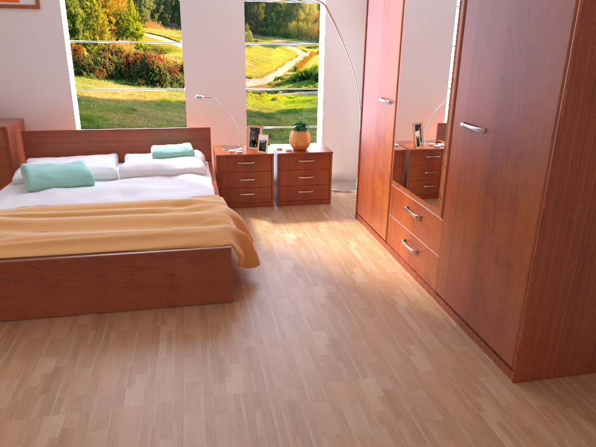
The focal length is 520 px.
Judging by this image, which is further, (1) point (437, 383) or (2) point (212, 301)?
(2) point (212, 301)

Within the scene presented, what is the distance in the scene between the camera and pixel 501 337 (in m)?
2.06

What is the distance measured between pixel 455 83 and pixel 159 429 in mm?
1855

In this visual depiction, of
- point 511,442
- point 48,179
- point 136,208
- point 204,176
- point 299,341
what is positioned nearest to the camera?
point 511,442

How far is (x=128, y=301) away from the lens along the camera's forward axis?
2468 mm

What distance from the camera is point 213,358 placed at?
6.98 feet

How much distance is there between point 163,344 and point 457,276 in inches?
53.3

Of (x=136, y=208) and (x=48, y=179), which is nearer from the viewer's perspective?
(x=136, y=208)

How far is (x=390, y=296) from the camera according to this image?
2663mm

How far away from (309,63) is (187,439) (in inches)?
209

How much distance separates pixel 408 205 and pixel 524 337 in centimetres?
113

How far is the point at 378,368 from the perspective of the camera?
6.82ft

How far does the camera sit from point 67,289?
239 cm

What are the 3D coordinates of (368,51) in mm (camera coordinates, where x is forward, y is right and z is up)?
(3376, 462, 1125)

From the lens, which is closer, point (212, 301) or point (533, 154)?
point (533, 154)

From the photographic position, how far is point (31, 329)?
2.32 metres

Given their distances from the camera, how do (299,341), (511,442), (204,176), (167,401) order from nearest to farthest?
(511,442)
(167,401)
(299,341)
(204,176)

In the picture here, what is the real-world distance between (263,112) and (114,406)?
5070 mm

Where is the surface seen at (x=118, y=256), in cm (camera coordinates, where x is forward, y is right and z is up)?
(239, -83, -15)

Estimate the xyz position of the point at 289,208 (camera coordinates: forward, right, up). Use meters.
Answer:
(4.05, -0.07, 0.12)

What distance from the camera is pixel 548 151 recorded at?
5.67ft

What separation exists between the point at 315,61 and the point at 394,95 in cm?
348

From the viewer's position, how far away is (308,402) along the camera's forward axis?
1.88m
